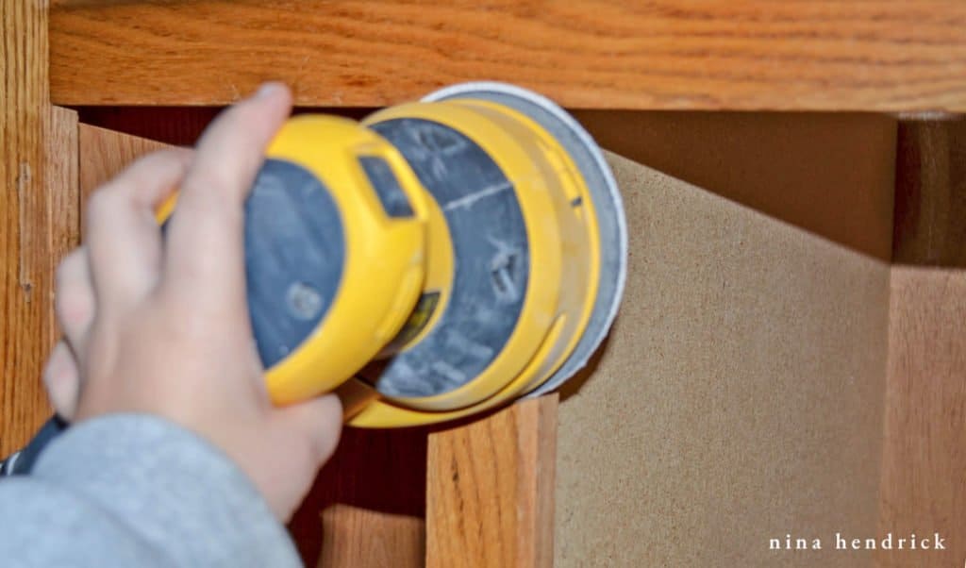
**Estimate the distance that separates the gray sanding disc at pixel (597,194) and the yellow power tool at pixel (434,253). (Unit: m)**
0.099m

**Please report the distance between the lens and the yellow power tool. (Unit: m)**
0.608m

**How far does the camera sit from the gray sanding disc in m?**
0.679m

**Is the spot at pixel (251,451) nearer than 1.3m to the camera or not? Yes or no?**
yes

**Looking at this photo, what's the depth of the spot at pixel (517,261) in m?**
0.632m

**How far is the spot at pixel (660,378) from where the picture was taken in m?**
0.804m

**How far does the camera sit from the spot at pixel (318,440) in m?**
0.592m

